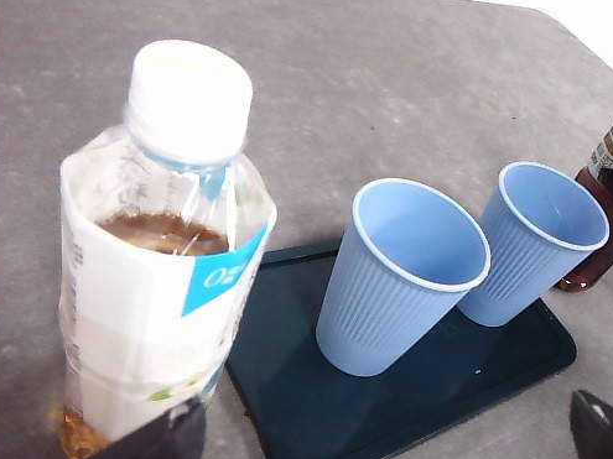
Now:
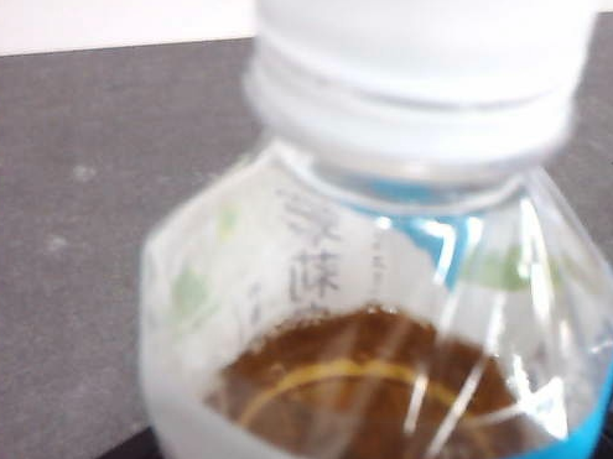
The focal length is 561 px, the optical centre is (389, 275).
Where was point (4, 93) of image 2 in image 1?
out of view
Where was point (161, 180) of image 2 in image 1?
out of view
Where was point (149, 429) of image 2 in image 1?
on the gripper
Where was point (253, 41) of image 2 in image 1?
out of view
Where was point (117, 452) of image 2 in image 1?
on the gripper
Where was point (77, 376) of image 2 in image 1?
out of view
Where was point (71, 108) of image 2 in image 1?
out of view
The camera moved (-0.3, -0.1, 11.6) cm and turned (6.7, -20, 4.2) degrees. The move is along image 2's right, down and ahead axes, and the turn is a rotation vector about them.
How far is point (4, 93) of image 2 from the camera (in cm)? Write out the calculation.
Same point in image 1: out of view, so can't triangulate
Depth by eye ≈ 44.0 cm
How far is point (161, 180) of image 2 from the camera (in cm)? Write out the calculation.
Same point in image 1: out of view, so can't triangulate
Depth by eye ≈ 37.6 cm
